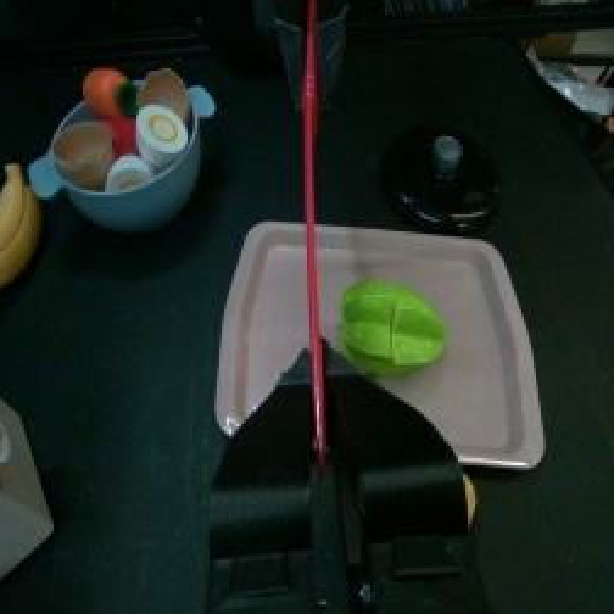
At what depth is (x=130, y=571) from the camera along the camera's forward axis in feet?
0.791

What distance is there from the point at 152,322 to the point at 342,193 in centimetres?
21.3

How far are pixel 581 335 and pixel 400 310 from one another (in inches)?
6.69

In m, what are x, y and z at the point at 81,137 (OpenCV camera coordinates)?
(-0.205, -0.116, 0.345)

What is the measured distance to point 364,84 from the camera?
505mm

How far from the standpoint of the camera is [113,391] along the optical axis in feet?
0.988

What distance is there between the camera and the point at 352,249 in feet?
1.207

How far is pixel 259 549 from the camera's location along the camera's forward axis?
0.070 metres

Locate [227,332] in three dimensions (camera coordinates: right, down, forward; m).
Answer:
(-0.066, 0.016, 0.317)

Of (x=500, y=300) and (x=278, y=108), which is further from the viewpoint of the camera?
(x=278, y=108)

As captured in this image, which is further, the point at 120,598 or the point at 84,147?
the point at 84,147

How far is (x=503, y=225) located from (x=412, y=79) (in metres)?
0.219

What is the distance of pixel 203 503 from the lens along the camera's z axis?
0.261 metres

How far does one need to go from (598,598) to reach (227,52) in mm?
594

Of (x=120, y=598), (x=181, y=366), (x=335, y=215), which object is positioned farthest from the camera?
(x=335, y=215)

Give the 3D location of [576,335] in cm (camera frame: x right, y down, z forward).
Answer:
(22.8, 1.8, 32.0)

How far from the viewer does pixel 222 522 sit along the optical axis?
70 millimetres

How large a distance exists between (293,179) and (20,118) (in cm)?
38.7

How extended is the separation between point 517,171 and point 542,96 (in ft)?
0.456

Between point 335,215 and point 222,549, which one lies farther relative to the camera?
point 335,215

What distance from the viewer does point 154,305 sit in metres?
0.341

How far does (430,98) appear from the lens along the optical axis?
49.0 centimetres

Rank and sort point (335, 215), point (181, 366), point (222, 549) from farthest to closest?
point (335, 215), point (181, 366), point (222, 549)
